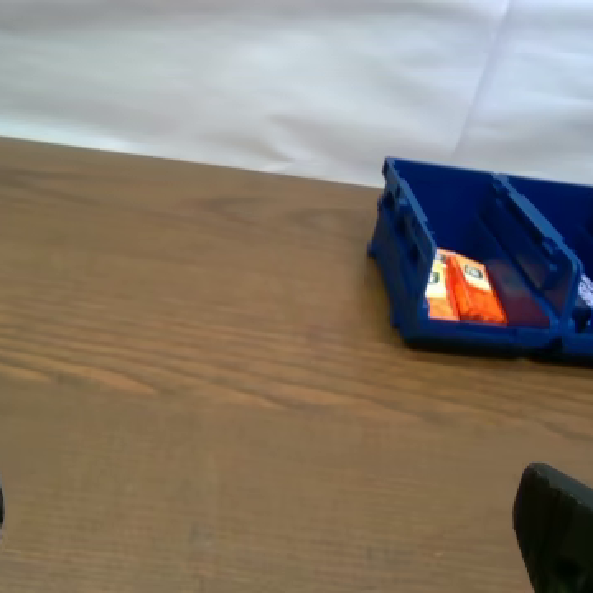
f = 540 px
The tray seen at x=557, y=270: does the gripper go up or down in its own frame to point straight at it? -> Down
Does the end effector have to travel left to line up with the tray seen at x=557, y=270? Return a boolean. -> False
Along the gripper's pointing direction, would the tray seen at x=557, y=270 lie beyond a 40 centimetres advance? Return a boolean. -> False
